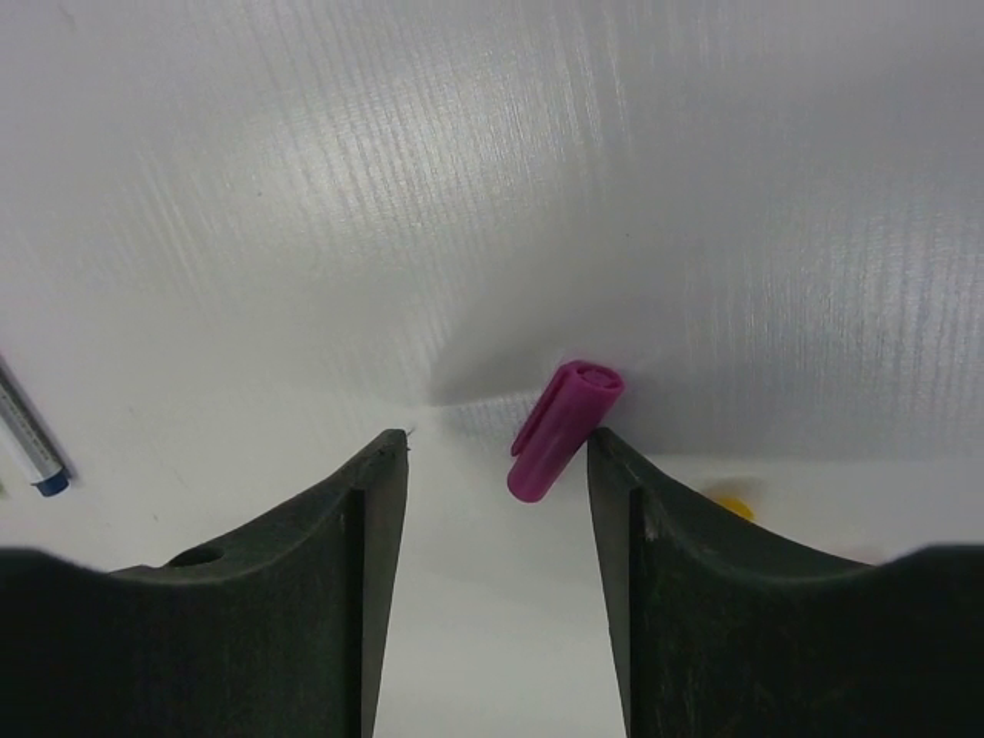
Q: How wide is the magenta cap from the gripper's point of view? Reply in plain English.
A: Maybe 0.6 inches.
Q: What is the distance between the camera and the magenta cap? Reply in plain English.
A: Maybe 5.6 inches.
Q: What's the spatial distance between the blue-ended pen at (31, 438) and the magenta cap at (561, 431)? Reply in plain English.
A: About 7.5 inches apart.
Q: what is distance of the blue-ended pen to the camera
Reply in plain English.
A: It's roughly 8.2 inches from the lens.
